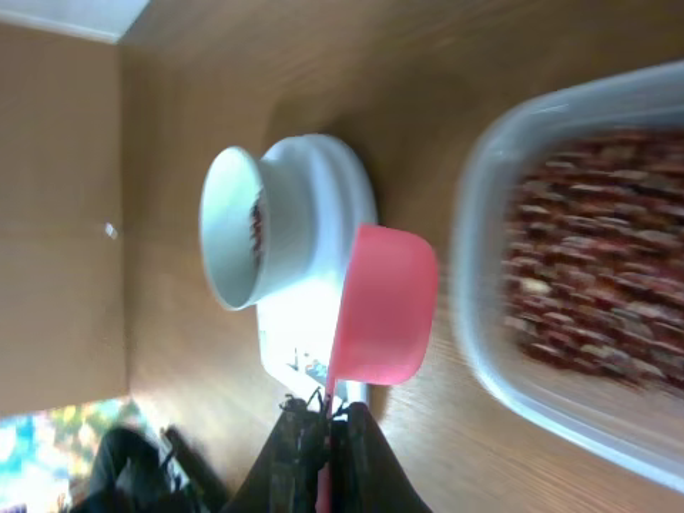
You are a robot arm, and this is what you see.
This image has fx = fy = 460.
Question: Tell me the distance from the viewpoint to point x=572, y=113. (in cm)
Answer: approximately 15.2 centimeters

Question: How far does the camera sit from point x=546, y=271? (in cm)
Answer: approximately 18.0 centimeters

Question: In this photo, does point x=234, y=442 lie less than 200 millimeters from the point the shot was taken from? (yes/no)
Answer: no

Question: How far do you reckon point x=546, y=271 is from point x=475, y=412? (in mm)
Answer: approximately 131 millimeters

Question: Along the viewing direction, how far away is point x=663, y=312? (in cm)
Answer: approximately 15.6 centimeters

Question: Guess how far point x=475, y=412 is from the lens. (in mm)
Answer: approximately 277 millimeters

